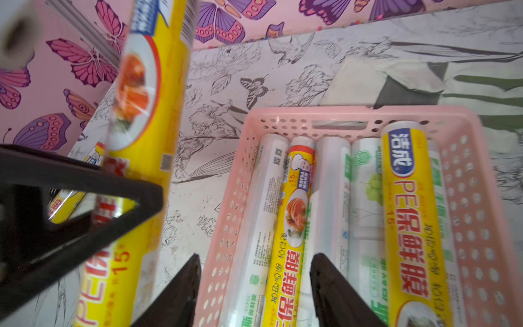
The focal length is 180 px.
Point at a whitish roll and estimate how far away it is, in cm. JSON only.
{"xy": [244, 299], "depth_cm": 20.8}
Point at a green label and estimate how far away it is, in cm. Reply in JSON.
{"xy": [362, 157], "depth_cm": 23.6}
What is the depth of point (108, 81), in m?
0.67
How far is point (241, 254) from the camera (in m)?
0.23
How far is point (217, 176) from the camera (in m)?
0.34
